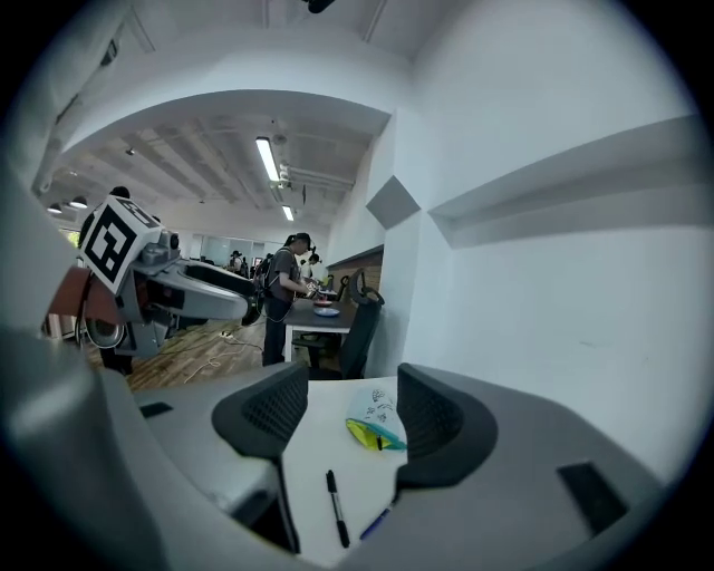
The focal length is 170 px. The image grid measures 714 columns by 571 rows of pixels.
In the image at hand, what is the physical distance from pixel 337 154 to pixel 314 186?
41.88 inches

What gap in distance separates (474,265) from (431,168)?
1.615 ft

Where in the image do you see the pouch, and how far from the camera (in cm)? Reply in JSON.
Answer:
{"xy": [375, 422], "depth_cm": 33.8}

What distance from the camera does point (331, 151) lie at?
2.138m

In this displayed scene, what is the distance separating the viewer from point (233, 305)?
0.161 m

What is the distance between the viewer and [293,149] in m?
2.093

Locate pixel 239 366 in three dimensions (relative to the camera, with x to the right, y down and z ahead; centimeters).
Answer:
(-126.0, 92.7, 145.9)

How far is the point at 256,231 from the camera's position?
3661 millimetres

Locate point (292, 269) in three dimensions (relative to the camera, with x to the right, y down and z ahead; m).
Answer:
(-0.661, -0.105, 1.650)

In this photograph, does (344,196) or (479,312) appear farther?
(344,196)

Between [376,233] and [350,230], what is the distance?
1075 mm

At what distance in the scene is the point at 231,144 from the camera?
6.181 ft

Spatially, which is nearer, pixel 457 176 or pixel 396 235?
pixel 457 176

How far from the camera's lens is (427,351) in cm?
74.9

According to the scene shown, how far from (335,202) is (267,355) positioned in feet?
11.270

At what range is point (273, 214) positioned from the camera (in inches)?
147.46

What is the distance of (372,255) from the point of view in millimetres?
1892

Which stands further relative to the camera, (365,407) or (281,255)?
(281,255)
